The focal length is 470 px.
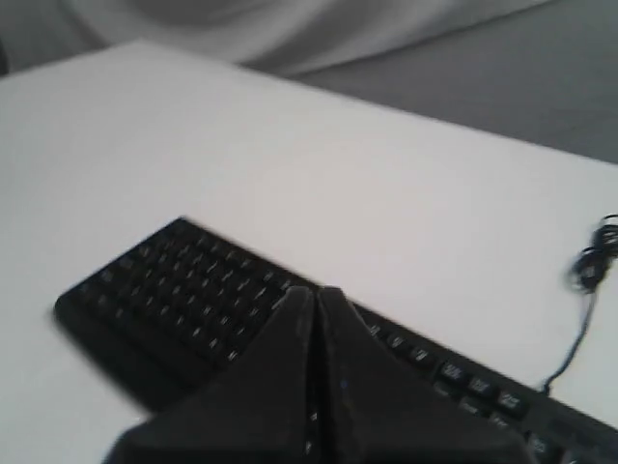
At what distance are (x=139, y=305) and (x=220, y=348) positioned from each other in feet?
0.281

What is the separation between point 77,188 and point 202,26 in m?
0.865

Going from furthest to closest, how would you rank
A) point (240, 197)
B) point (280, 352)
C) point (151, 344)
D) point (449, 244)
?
point (240, 197) → point (449, 244) → point (151, 344) → point (280, 352)

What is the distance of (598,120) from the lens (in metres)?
0.948

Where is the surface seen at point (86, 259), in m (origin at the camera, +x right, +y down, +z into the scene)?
(-0.214, 0.045, 0.463)

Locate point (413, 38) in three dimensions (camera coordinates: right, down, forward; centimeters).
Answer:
(23.9, -39.5, 108.6)

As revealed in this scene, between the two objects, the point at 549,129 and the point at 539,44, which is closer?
the point at 539,44

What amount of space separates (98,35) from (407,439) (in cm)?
154.9

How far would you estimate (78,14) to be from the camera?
1.360 metres

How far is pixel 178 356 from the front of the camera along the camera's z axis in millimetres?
345

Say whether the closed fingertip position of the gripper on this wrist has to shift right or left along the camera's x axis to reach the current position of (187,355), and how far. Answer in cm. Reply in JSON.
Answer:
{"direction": "left", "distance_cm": 8.8}

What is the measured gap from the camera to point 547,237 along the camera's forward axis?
47.1cm

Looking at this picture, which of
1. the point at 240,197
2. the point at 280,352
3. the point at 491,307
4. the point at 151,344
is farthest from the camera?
the point at 240,197

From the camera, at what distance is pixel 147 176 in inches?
23.13

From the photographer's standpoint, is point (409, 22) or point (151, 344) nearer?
point (151, 344)

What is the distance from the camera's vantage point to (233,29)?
127.6cm

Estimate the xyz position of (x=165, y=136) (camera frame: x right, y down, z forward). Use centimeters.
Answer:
(-20.3, -10.8, 68.0)

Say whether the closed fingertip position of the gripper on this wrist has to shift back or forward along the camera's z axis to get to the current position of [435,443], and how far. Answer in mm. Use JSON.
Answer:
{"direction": "back", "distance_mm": 67}

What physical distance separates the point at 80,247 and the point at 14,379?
0.151 metres

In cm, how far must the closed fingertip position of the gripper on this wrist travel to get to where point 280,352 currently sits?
3.9

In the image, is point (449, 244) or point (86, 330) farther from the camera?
point (449, 244)

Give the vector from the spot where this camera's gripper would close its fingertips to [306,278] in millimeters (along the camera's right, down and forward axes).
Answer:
(-3, 27, 317)

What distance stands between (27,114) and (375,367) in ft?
2.760

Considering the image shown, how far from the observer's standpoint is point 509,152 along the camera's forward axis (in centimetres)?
61.5

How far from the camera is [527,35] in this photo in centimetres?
95.0

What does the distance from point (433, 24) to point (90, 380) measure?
977 mm

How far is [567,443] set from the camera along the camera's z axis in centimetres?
28.1
